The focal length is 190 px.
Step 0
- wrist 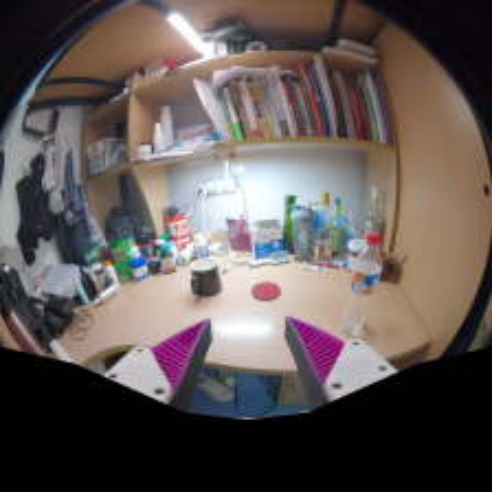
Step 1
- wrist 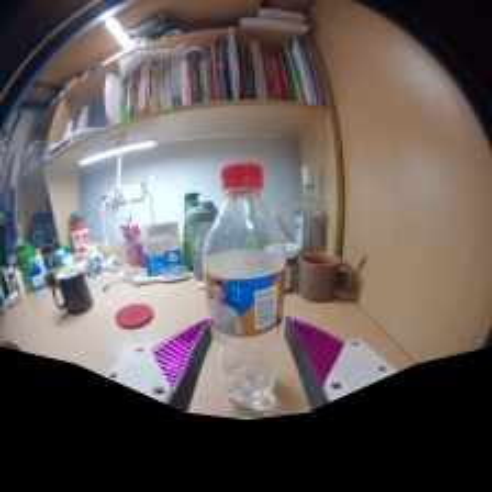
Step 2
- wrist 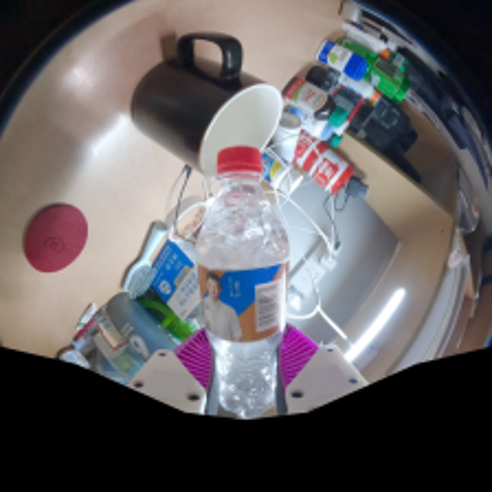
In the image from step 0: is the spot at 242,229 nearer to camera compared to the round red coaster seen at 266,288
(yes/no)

No.

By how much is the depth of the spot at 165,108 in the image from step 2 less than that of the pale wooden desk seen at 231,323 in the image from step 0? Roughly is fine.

38 centimetres.

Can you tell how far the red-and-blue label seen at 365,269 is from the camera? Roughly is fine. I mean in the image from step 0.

Roughly 32 centimetres.

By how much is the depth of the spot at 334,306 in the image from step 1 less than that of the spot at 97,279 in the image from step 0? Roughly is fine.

19 centimetres.

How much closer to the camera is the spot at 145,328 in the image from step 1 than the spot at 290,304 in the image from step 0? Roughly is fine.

23 centimetres.

